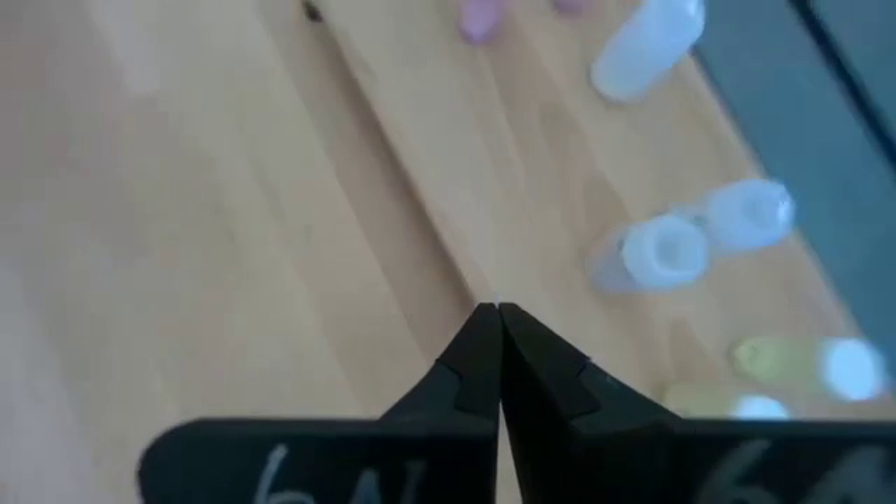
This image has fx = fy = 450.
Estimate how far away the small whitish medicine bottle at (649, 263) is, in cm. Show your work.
Actual size ≈ 3.2 cm
Edges: (637, 223), (657, 288)
Size in pixels = √((657 − 637)² + (288 − 223)²) = 68 px
Depth = focal length × actual size ÷ size in pixels = 450 × 3.2 ÷ 68 = 21.2 cm
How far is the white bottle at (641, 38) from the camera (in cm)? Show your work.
Actual size ≈ 3.3 cm
Edges: (625, 24), (673, 65)
Size in pixels = √((673 − 625)² + (65 − 24)²) = 63 px
Depth = focal length × actual size ÷ size in pixels = 450 × 3.3 ÷ 63 = 23.6 cm
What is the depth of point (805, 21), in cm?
140.8
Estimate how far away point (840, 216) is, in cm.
131.4
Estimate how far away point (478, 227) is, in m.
0.250
